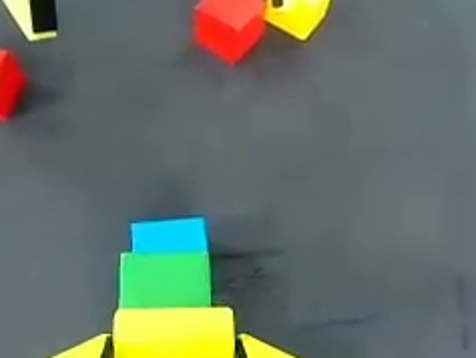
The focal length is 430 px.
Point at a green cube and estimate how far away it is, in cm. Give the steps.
Pixel: (151, 280)
Opposite edges: (119, 280), (209, 280)
Size in the image = 209 - 119 = 90 px
Physical size ≈ 2.9 cm
Distance = focal length · physical size / size in the image = 430 · 2.9 / 90 = 13.9 cm
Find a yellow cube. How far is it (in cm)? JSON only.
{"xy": [173, 352], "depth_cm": 10.4}
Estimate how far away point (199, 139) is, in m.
0.220
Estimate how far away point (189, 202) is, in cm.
20.7
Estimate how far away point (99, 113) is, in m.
0.226
